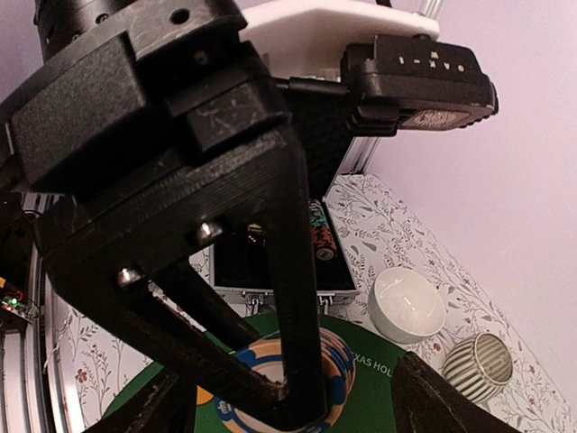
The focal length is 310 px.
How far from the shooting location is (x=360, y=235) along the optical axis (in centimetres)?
56.8

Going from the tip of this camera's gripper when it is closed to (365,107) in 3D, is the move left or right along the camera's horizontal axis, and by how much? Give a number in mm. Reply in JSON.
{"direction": "right", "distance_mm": 21}

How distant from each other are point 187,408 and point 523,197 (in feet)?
2.025

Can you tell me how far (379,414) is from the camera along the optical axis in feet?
1.004

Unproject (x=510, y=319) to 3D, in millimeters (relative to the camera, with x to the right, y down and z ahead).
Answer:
(454, 216, 494)

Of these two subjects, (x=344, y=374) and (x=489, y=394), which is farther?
(x=489, y=394)

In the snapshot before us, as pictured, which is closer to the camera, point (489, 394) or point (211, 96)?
point (211, 96)

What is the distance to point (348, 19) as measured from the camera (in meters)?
0.072

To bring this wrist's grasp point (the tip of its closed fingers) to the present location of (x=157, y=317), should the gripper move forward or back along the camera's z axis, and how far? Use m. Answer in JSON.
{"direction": "back", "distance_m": 0.028}

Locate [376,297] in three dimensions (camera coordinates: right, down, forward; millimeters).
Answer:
(110, 105, 372)

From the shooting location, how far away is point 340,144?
19.22 inches

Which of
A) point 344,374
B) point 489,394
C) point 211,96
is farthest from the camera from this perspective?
point 489,394

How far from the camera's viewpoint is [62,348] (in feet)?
0.836

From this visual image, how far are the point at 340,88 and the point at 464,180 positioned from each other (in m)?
0.602

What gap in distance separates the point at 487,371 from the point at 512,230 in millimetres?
284

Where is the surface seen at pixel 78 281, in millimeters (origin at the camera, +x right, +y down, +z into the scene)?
(-45, 14, 54)

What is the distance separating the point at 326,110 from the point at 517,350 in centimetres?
56.6

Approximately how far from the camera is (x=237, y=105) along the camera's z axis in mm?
50

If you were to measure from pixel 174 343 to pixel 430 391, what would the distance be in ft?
0.213

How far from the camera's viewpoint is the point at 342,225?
0.579 meters

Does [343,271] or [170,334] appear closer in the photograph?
[170,334]

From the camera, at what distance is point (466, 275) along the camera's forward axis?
0.572 meters

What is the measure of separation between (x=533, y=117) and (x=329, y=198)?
446 millimetres

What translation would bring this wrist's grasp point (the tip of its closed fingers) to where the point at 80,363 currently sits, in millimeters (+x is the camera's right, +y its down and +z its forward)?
(-227, 108, 157)

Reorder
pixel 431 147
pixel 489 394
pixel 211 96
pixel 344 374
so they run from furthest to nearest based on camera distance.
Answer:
pixel 431 147 → pixel 489 394 → pixel 344 374 → pixel 211 96

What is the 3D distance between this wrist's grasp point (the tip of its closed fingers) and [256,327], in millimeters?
274

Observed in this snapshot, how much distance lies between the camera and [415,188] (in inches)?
27.19
